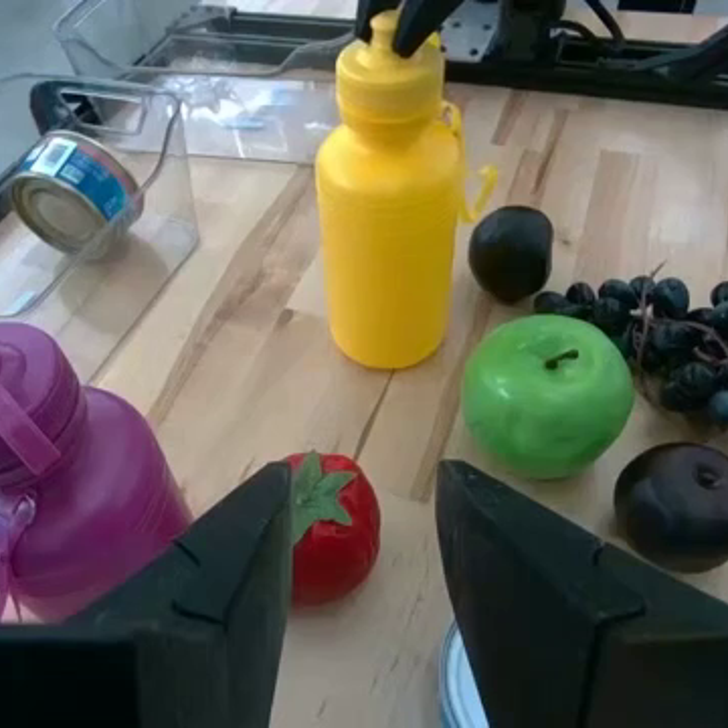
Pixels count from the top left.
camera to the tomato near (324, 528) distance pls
Maybe 10.8 inches.
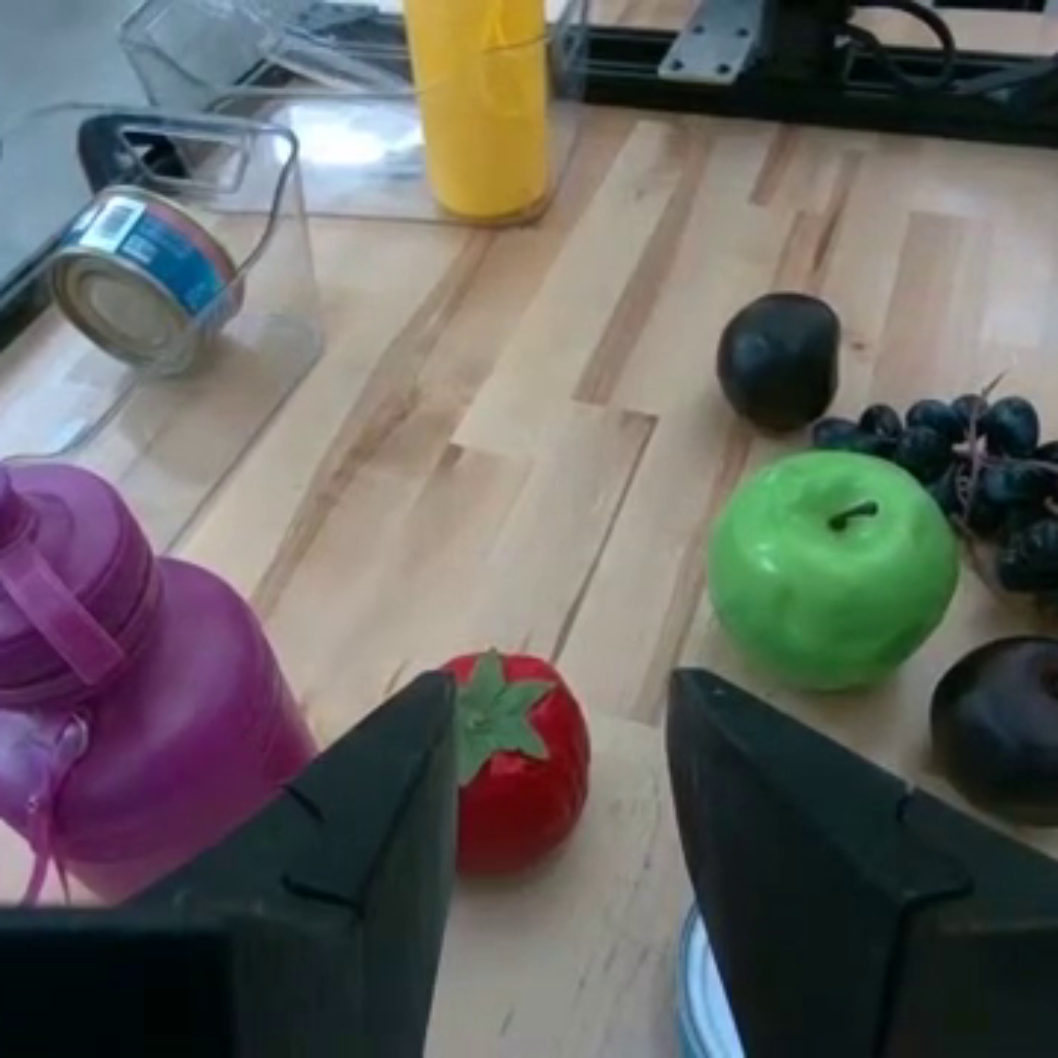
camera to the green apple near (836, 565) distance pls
Maybe 11.6 inches.
